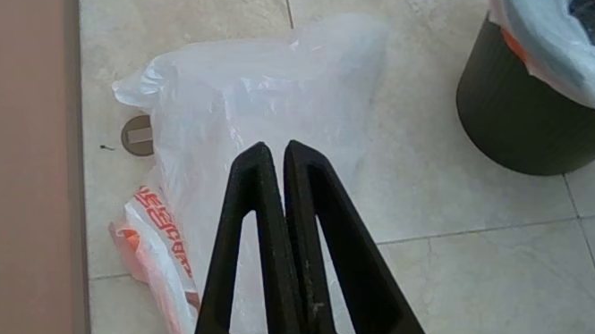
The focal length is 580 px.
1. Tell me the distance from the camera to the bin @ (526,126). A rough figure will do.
0.67 metres
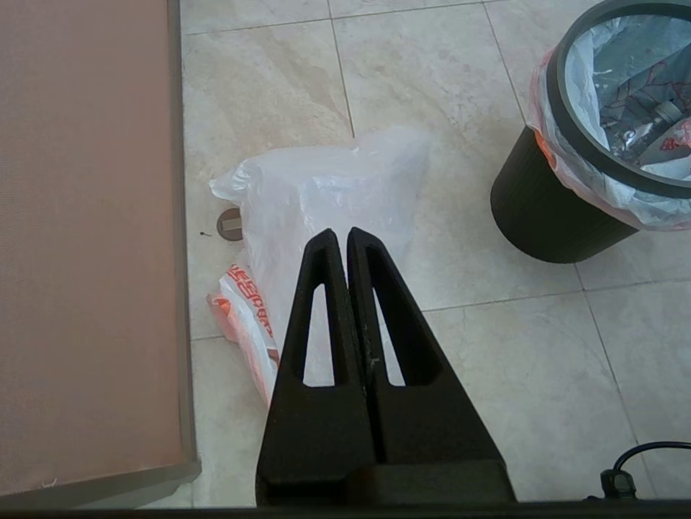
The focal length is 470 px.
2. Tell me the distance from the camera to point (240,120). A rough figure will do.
0.84 metres
